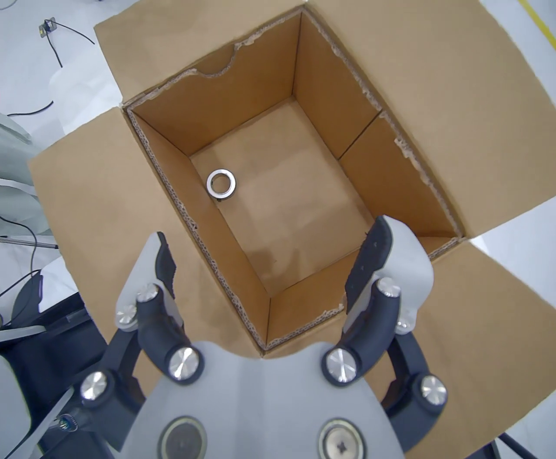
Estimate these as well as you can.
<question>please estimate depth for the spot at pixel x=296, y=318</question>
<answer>around 22.6 cm</answer>
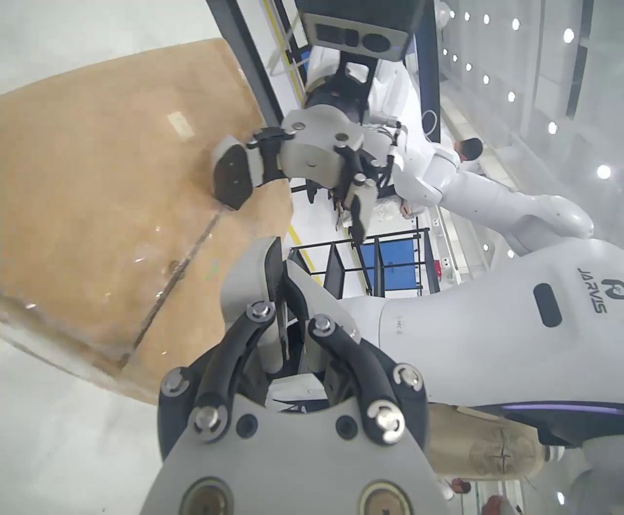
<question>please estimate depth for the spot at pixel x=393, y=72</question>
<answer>around 24.9 cm</answer>
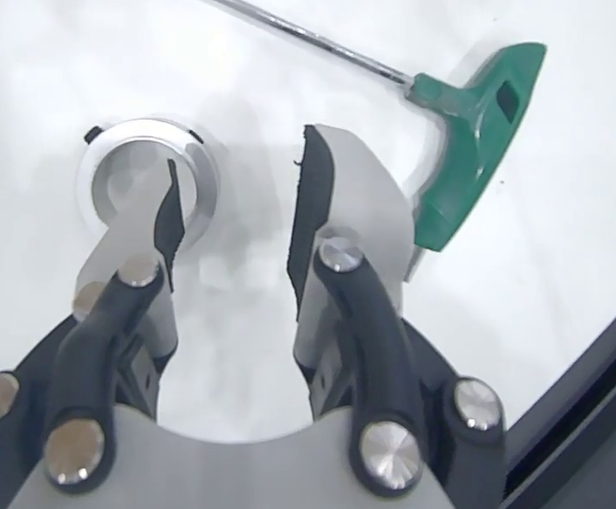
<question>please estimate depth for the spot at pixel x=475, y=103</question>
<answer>around 13.5 cm</answer>
